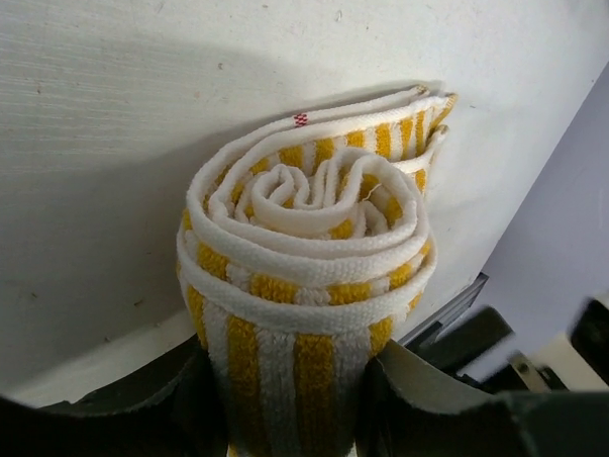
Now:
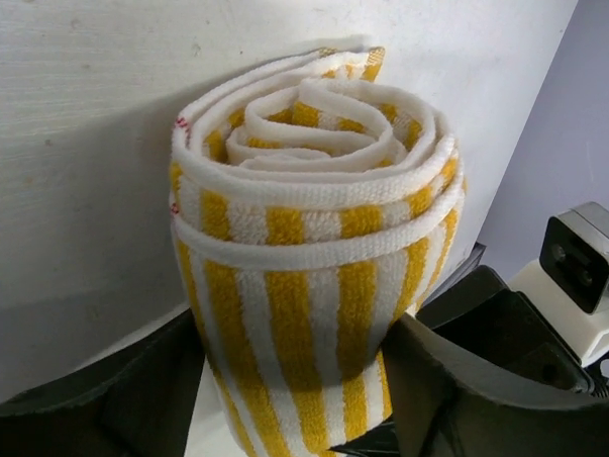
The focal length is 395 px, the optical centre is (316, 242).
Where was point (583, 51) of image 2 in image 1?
[607, 105]
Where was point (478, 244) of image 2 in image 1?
[482, 274]
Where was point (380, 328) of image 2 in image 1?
on the gripper
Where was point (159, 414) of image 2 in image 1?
on the gripper
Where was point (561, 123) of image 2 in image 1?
[577, 170]
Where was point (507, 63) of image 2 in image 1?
[547, 101]
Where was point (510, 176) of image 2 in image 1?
[522, 213]
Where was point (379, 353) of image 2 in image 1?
on the gripper
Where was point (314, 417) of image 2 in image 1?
moved
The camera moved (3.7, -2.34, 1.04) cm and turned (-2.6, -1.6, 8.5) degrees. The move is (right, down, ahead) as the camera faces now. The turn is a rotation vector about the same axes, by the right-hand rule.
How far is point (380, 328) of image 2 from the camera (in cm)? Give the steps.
In image 1: it moves with the camera, so can't triangulate
Depth by eye ≈ 11.2 cm
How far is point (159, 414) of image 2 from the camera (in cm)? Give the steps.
In image 1: it moves with the camera, so can't triangulate
Depth by eye ≈ 9.7 cm
